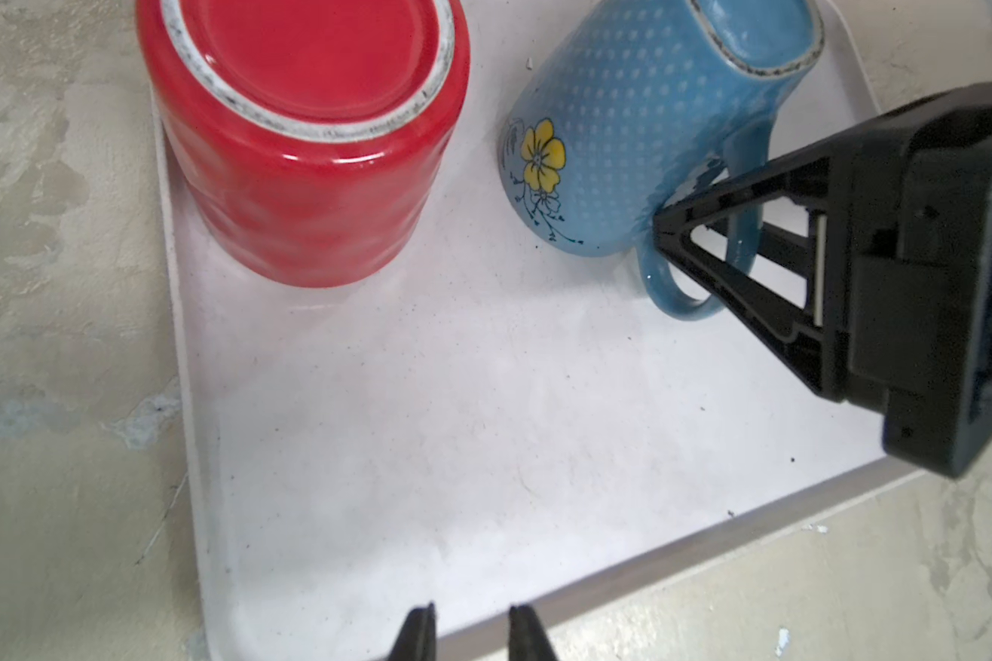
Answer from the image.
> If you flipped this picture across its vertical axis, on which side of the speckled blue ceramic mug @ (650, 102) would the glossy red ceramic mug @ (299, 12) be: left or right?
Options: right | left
right
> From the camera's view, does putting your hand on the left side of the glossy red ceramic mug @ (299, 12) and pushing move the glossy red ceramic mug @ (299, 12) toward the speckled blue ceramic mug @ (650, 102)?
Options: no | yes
yes
